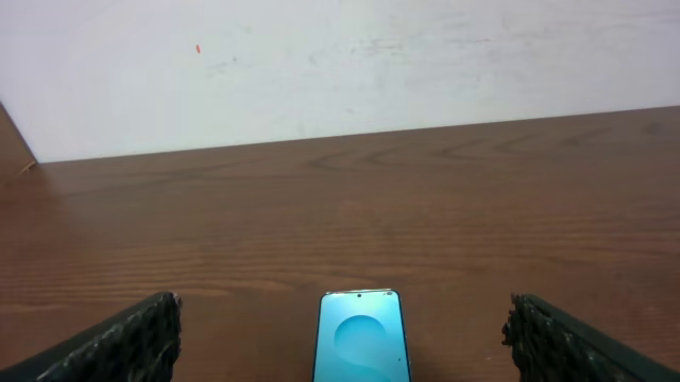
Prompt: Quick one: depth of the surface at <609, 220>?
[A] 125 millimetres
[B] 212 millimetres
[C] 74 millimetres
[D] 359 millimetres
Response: D

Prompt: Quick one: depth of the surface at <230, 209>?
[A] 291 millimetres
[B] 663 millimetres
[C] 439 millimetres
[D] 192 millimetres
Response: C

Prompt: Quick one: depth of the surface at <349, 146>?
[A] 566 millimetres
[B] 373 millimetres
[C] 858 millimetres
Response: A

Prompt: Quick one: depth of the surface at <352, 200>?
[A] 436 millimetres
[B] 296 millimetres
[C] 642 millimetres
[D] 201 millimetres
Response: A

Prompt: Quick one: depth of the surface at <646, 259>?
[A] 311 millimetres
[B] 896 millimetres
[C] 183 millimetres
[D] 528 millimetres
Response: A

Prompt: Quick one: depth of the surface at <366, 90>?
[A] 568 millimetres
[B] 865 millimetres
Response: A

